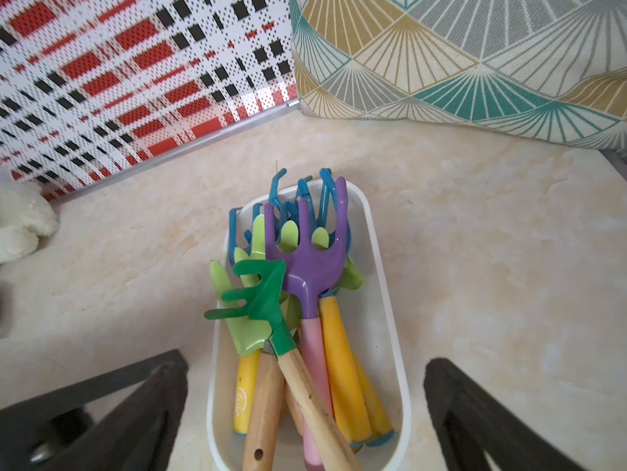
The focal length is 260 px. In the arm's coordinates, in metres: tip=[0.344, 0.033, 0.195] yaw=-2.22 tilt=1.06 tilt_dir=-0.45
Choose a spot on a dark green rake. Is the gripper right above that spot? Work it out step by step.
Dark green rake: pixel (262, 300)
Where the gripper would land: (360, 399)
Gap right in the image ~ -0.068 m
Gap up in the image ~ 0.065 m
Image right, in the arm's axes = (cos(yaw), sin(yaw)) = (cos(-2.22), sin(-2.22)) = (-0.605, -0.797)
Image up, in the arm's axes = (-sin(yaw), cos(yaw)) = (0.797, -0.605)
Move = gap right * image right + gap up * image up = -0.068 * (-0.605, -0.797) + 0.065 * (0.797, -0.605) = (0.093, 0.015) m
Target = tip + move = (0.344, 0.033) + (0.093, 0.015) = (0.437, 0.048) m
Length of the move = sqrt(0.093**2 + 0.015**2) = 0.094 m
Lined up (within 0.02 m)? 0.094 >= 0.02, so no
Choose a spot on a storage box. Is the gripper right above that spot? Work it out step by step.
Storage box: pixel (388, 326)
Where the gripper would land: (360, 399)
Gap right in the image ~ 0.029 m
Gap up in the image ~ 0.045 m
Image right, in the arm's axes = (cos(yaw), sin(yaw)) = (cos(-2.22), sin(-2.22)) = (-0.605, -0.797)
Image up, in the arm's axes = (-sin(yaw), cos(yaw)) = (0.797, -0.605)
Move = gap right * image right + gap up * image up = 0.029 * (-0.605, -0.797) + 0.045 * (0.797, -0.605) = (0.018, -0.050) m
Target = tip + move = (0.344, 0.033) + (0.018, -0.050) = (0.362, -0.017) m
Length of the move = sqrt(0.018**2 + (-0.050)**2) = 0.053 m
Lined up (within 0.02 m)? 0.053 >= 0.02, so no
